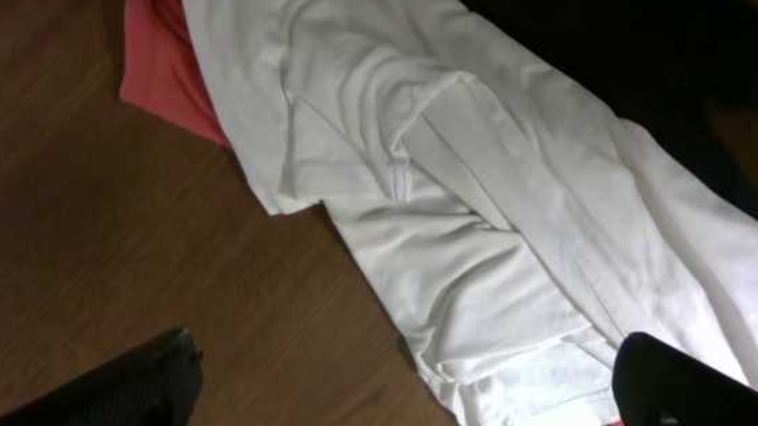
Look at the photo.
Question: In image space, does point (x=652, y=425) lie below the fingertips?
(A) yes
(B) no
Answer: (A) yes

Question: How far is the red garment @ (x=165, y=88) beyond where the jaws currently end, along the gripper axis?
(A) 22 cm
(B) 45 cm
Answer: (A) 22 cm

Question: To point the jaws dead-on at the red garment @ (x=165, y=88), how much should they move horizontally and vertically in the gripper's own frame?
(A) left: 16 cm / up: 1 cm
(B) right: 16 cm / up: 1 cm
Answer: (A) left: 16 cm / up: 1 cm

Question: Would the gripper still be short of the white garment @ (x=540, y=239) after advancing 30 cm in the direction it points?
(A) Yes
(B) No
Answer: (B) No

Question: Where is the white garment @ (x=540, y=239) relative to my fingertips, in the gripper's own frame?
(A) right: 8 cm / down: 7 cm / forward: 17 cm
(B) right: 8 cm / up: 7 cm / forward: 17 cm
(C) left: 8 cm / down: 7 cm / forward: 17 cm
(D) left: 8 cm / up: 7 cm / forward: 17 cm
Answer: (A) right: 8 cm / down: 7 cm / forward: 17 cm

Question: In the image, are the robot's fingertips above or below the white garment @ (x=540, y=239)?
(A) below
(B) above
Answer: (A) below

